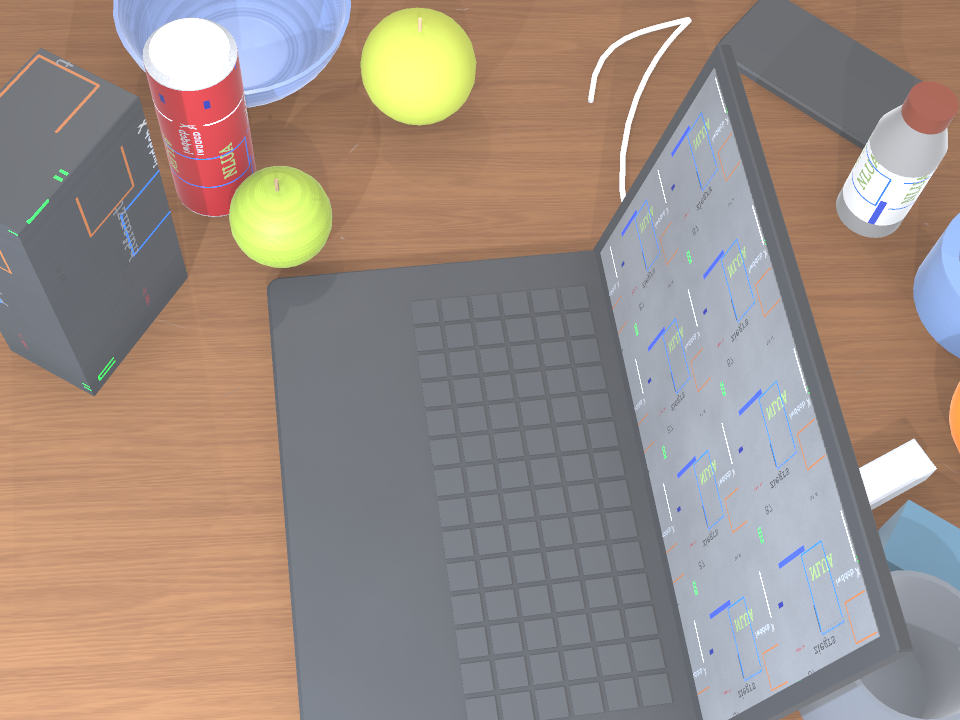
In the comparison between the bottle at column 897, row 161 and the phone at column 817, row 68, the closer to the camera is the bottle.
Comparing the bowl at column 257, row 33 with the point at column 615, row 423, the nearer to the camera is the point at column 615, row 423.
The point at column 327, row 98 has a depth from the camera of 34.3 inches.
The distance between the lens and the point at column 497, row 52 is 35.4 inches.
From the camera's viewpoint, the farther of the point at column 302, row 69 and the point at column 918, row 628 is the point at column 302, row 69.
